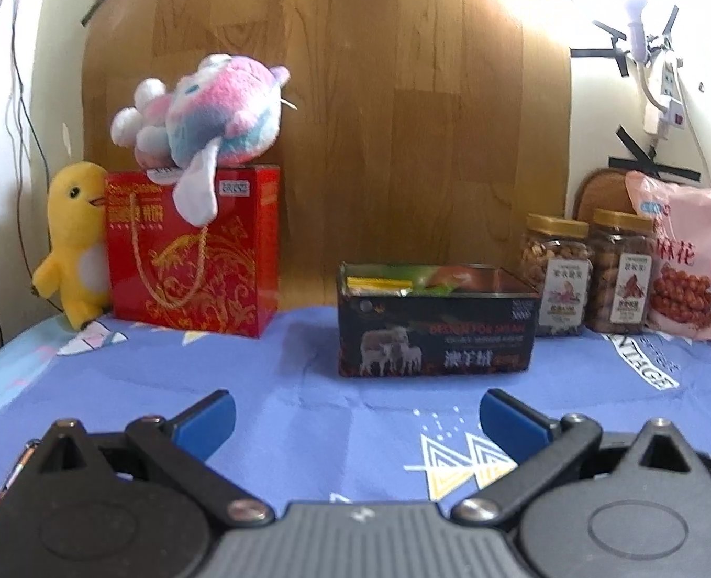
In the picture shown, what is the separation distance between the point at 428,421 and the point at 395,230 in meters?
0.298

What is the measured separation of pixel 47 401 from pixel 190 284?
0.212 m

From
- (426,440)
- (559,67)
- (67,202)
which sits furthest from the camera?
(559,67)

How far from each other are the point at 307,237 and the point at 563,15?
1.684 ft

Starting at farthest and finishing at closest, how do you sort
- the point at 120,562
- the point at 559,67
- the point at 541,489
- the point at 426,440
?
1. the point at 559,67
2. the point at 426,440
3. the point at 541,489
4. the point at 120,562

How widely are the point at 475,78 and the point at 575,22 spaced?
0.210 m

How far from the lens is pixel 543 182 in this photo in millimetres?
497

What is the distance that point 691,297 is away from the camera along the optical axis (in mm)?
402

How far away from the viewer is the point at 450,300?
349 mm

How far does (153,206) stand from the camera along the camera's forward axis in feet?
1.304

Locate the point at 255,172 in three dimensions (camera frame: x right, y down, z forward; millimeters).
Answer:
(-105, -122, 387)

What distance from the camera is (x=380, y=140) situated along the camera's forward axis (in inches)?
19.14

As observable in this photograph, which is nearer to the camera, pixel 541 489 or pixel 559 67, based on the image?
pixel 541 489

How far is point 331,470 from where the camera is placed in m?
0.246

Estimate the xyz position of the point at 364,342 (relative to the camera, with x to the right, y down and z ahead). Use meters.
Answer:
(0.008, 0.049, 0.356)

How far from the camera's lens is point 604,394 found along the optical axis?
0.317 meters

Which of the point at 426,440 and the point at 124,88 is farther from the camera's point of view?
the point at 124,88

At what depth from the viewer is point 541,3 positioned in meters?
0.401

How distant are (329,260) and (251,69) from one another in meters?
0.277

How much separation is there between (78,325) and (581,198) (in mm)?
723

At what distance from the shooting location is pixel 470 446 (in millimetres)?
268

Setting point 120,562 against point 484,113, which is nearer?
point 120,562

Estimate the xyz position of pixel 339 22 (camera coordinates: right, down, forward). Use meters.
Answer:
(-0.023, -0.353, 0.430)
